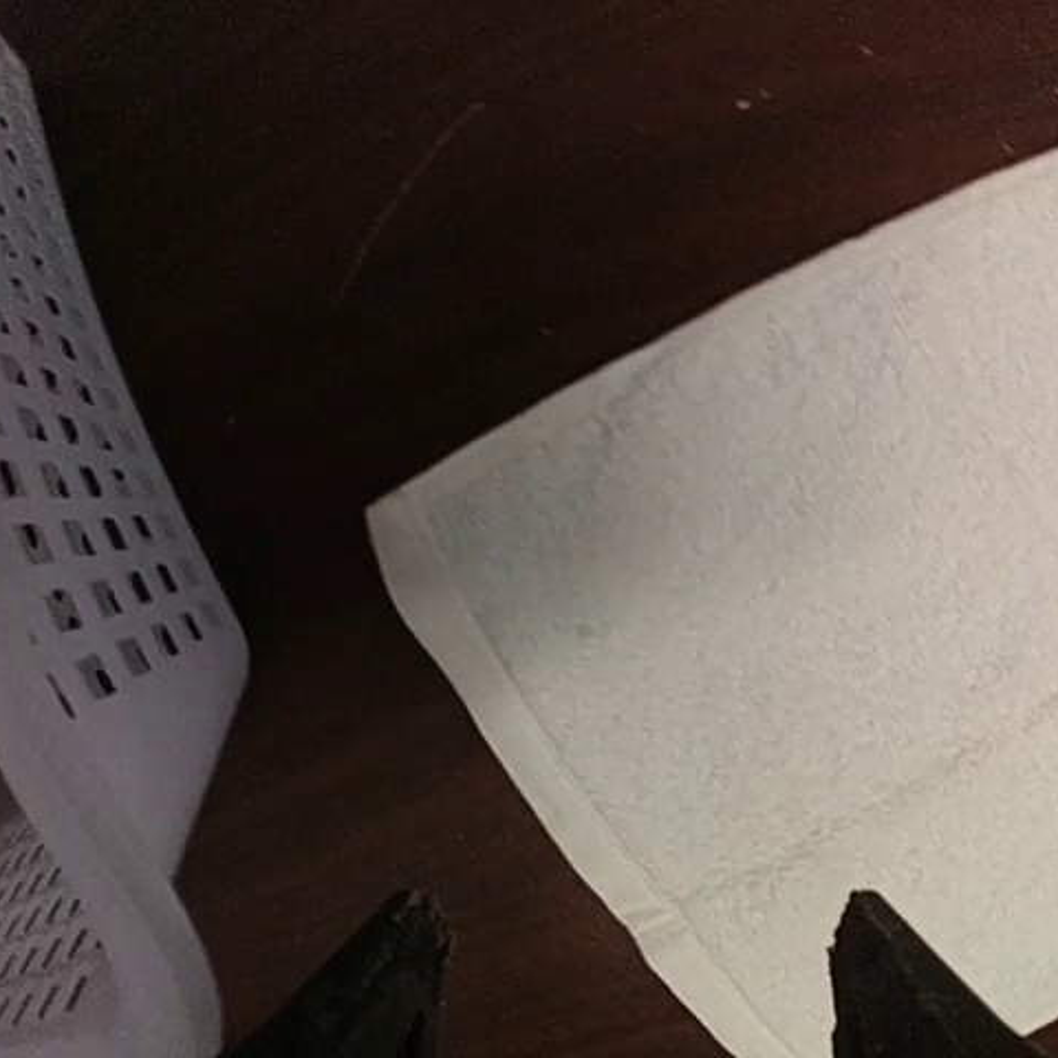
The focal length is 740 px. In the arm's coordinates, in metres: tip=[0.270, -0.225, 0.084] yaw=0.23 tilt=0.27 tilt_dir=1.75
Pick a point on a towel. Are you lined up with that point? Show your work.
Towel: pixel (900, 585)
Going straight down, the gripper lands at: (629, 727)
Error right in the picture ≈ 0.061 m
Error up in the picture ≈ 0.034 m
Picture right, in the arm's axes = (cos(yaw), sin(yaw)) = (cos(0.23), sin(0.23)) = (0.974, 0.228)
Picture up, in the arm's axes = (-sin(yaw), cos(yaw)) = (-0.228, 0.974)
Move = error right × picture right + error up × picture up = 0.061 × (0.974, 0.228) + 0.034 × (-0.228, 0.974) = (0.052, 0.047) m
Target = tip + move = (0.270, -0.225) + (0.052, 0.047) = (0.322, -0.178) m
Distance to move = √(0.052² + 0.047²) = 0.070 m
Lined up (within 0.02 m)? 0.070 ≥ 0.02, so no
